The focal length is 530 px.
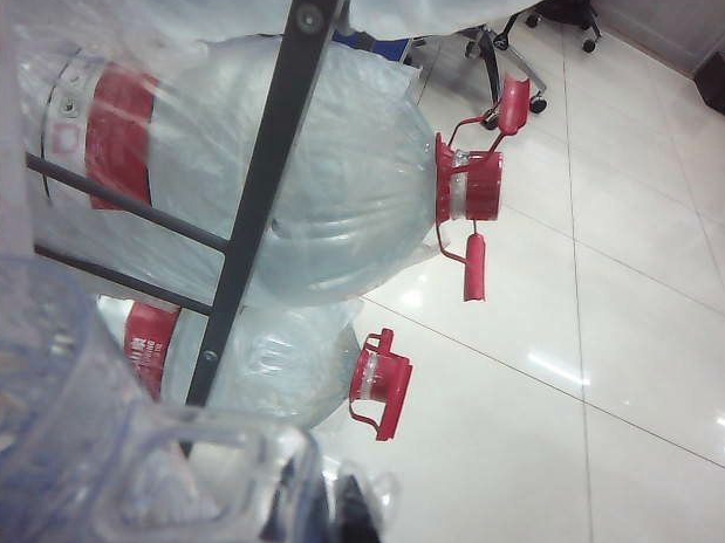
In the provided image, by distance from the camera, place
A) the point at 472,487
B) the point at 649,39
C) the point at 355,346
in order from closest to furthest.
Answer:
the point at 355,346
the point at 472,487
the point at 649,39

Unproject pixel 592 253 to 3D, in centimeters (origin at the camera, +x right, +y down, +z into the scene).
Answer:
(69.1, -5.5, 158.7)

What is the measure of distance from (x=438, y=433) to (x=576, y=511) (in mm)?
296

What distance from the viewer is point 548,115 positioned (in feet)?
7.038

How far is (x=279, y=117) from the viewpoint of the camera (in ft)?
0.949

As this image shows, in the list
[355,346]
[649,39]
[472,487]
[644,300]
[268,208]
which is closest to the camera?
[268,208]

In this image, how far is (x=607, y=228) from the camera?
1.715 metres

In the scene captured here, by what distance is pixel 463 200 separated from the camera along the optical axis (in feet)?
1.524

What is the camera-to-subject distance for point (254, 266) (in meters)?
0.391

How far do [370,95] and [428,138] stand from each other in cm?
6.2

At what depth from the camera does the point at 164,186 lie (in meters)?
0.423

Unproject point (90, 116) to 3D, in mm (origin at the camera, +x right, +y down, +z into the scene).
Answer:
(-218, -125, 437)

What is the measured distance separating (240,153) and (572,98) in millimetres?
2311

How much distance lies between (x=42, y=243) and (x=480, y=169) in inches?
15.56

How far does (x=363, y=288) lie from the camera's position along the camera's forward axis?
1.585 feet

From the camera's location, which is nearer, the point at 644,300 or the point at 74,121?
the point at 74,121

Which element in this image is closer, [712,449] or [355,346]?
[355,346]

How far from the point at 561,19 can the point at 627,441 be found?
1.365m

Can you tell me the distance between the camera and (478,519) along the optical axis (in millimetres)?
906

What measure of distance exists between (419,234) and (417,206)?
0.103 ft

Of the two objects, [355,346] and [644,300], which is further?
[644,300]

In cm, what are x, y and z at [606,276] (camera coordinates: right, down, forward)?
(70.8, 1.5, 153.2)

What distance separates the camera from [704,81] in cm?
323.5
